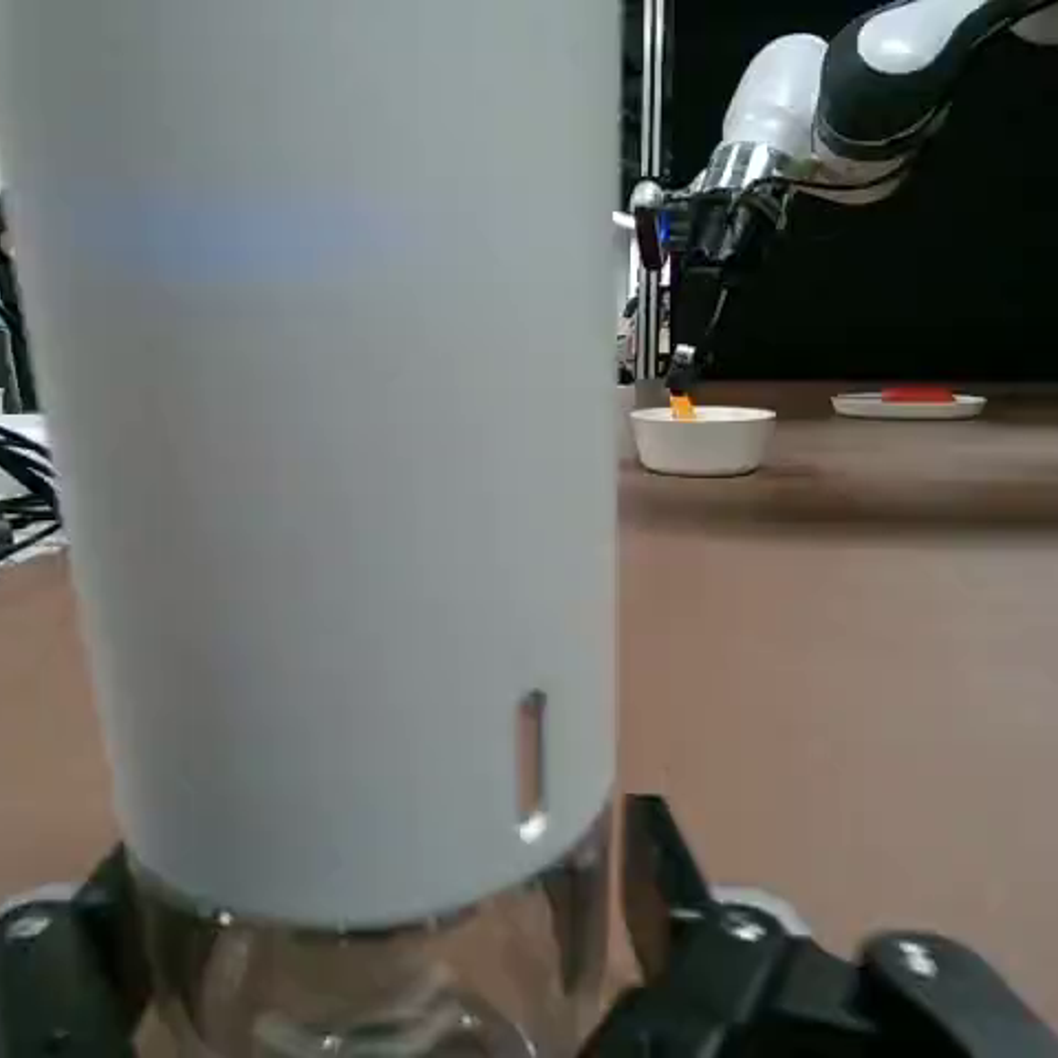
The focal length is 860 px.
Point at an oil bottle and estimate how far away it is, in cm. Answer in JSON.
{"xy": [303, 441], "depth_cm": 7.6}
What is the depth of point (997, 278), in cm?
157.0
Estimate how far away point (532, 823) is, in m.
0.096
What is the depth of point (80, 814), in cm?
22.8
